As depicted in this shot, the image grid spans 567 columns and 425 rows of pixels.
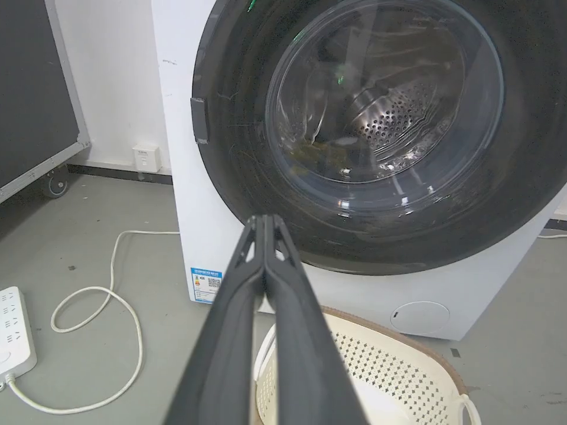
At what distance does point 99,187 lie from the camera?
1.118 meters

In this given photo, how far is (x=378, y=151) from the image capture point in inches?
18.14

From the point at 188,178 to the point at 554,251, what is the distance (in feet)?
3.906

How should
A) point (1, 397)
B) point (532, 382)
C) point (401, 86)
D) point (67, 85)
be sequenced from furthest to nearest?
point (67, 85)
point (532, 382)
point (1, 397)
point (401, 86)

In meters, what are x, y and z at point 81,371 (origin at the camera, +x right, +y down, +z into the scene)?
(-0.403, 0.319, 0.545)

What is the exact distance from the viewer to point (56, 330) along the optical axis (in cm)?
61.0

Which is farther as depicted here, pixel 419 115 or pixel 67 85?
pixel 67 85

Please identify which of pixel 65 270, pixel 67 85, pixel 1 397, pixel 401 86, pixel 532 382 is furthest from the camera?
pixel 67 85

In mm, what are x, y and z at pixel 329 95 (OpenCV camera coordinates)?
(66, -171, 418)

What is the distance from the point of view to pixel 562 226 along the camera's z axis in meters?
1.055

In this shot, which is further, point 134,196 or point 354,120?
point 134,196

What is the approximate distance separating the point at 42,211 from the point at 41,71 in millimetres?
475

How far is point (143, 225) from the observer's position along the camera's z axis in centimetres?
93.7

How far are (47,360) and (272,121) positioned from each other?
0.656m

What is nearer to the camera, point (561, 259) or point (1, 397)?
point (1, 397)

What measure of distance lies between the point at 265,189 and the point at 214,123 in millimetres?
125

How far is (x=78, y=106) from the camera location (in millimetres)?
998

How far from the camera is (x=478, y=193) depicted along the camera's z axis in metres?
0.406

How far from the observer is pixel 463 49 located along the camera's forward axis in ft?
1.149

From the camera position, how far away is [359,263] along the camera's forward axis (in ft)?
1.575

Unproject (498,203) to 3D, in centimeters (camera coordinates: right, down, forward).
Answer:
(29.1, -1.2, 39.8)

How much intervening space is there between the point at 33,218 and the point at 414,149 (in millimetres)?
1174

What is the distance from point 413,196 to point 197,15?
407mm
